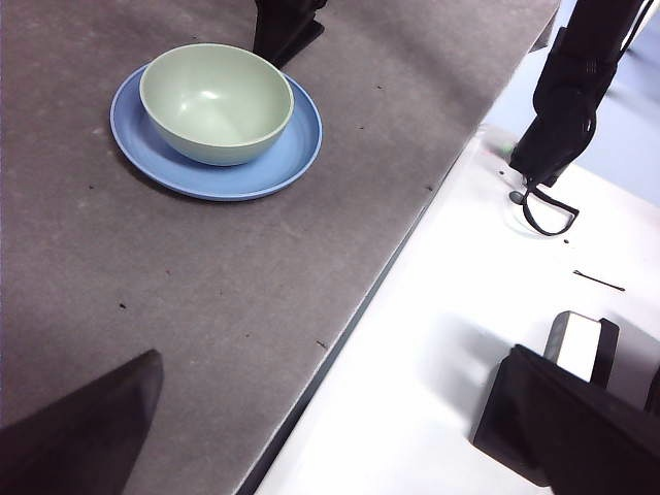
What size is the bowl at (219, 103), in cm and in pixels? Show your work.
Physical size ~ 13.5 cm
Opposite edges: (148, 66), (278, 136)
Apparent size = sqrt((278 - 148)**2 + (136 - 66)**2) = 148 px
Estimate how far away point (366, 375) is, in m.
0.376
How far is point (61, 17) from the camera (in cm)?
52.8
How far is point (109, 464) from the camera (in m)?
0.099
